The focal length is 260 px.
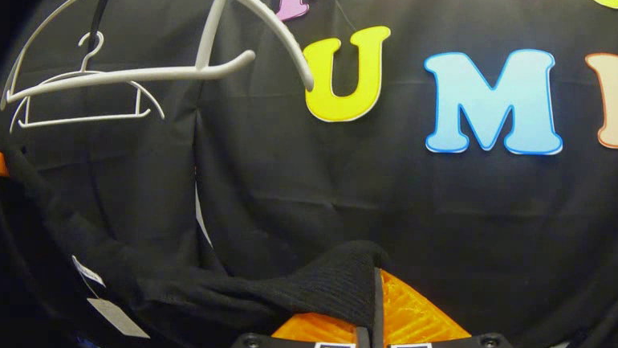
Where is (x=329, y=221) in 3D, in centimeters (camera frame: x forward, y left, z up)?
(75.1, -5.7, -15.9)

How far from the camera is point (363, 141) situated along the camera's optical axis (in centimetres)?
67.0

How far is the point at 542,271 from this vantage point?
424 millimetres

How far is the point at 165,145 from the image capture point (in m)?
0.98

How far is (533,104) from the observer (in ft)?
1.33

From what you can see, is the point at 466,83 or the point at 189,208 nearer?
the point at 466,83

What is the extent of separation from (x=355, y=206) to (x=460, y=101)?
16.68 inches

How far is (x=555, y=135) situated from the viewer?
381 mm

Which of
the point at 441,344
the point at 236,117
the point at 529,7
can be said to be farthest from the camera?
the point at 236,117

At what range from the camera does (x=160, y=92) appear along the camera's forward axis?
0.99m

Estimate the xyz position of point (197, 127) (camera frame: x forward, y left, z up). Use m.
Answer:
(0.998, 0.483, 0.209)

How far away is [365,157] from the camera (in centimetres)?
67.0

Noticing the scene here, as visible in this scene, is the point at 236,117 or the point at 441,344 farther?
the point at 236,117

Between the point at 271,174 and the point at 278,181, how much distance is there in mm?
34

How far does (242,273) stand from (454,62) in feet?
3.71

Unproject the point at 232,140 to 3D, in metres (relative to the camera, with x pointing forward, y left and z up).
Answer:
(0.918, 0.289, 0.135)

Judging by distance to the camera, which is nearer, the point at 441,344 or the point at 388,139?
the point at 441,344

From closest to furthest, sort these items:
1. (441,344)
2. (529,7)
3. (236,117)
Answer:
(441,344) < (529,7) < (236,117)

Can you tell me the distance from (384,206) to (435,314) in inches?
23.36

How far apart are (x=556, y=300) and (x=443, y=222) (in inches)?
20.47

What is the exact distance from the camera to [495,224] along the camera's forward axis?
1.624 ft

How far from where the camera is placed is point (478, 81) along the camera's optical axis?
0.48 m

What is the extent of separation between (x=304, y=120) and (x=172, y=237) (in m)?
0.86
